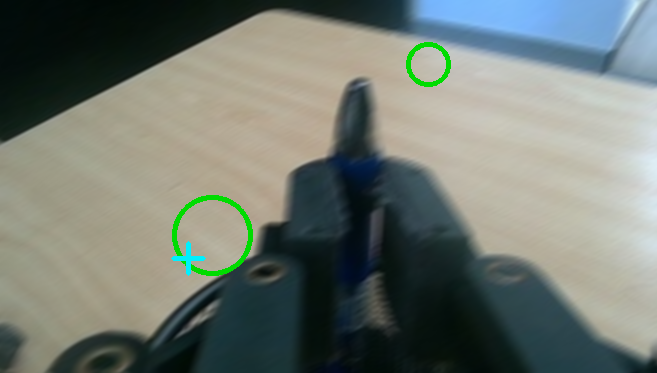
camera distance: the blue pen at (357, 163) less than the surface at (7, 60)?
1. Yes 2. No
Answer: 1. Yes
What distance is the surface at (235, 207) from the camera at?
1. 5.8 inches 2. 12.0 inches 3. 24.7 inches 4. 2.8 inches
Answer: 2. 12.0 inches
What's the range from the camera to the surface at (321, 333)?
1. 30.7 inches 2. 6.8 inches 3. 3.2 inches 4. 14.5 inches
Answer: 3. 3.2 inches
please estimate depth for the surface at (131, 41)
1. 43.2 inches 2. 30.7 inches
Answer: 1. 43.2 inches
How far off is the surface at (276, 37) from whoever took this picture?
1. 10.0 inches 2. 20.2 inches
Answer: 2. 20.2 inches
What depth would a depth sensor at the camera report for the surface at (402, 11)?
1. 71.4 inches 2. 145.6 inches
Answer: 1. 71.4 inches
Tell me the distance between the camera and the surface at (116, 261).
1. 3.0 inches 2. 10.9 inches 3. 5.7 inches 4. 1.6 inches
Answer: 2. 10.9 inches
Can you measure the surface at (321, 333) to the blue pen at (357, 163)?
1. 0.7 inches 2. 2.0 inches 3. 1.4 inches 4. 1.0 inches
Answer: 3. 1.4 inches
